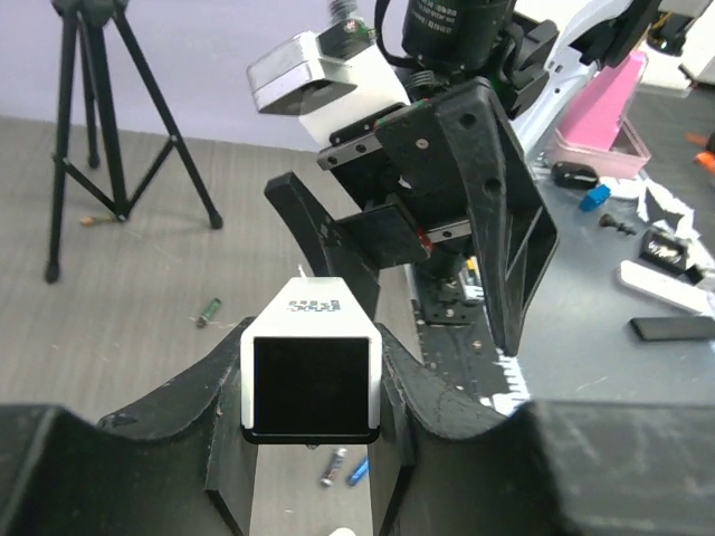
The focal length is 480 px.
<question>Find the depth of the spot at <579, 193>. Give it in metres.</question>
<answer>0.959 m</answer>
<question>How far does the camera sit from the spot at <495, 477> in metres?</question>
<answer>0.047 m</answer>
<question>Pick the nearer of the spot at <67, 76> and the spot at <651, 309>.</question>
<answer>The spot at <67, 76></answer>
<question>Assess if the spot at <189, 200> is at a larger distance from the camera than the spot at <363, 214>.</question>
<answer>Yep</answer>
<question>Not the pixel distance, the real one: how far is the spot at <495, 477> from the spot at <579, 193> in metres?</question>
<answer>1.013 m</answer>
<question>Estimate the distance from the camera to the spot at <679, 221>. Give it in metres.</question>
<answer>0.963 m</answer>
